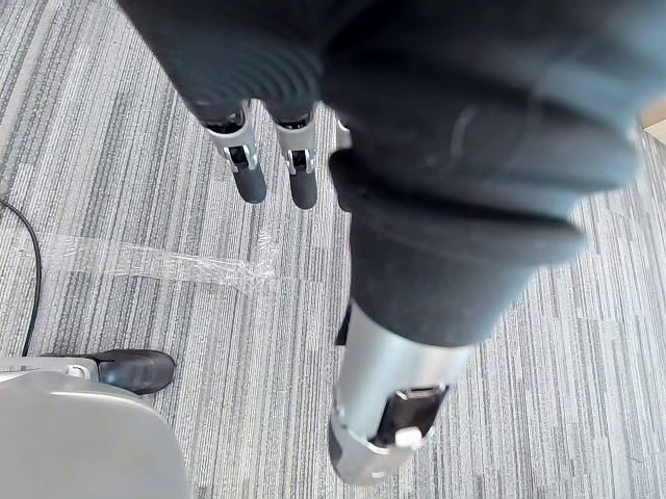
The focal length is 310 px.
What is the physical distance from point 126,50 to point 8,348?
21.11 inches

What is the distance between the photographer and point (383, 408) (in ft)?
0.41

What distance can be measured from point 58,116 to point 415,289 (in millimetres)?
702

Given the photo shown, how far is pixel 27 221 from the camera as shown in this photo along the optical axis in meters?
0.47

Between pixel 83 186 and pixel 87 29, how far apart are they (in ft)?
0.99

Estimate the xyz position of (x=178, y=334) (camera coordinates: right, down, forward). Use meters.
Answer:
(-0.275, 0.125, 0.530)

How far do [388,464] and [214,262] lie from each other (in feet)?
1.66

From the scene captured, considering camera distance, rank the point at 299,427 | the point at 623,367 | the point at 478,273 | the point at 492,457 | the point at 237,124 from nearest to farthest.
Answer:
the point at 478,273 < the point at 237,124 < the point at 299,427 < the point at 492,457 < the point at 623,367

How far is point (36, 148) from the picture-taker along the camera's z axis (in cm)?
49.6

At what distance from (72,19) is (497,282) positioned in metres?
0.83

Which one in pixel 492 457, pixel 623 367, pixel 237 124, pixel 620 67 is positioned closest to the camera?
pixel 620 67

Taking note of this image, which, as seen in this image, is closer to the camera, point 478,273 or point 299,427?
point 478,273

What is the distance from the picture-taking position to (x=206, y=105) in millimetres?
72

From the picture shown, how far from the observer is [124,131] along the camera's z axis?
0.56 meters

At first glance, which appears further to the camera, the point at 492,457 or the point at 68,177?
the point at 492,457

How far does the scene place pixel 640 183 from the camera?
154.1 centimetres

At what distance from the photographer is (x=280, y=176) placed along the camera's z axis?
2.195ft

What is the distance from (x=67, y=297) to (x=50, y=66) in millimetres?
394

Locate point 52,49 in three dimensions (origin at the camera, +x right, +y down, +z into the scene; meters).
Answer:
(-0.496, -0.359, 0.531)

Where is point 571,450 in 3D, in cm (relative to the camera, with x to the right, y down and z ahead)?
(66.3, 55.5, 92.2)

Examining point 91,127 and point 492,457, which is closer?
point 91,127

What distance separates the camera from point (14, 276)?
0.46 m

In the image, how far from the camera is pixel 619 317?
120.2cm
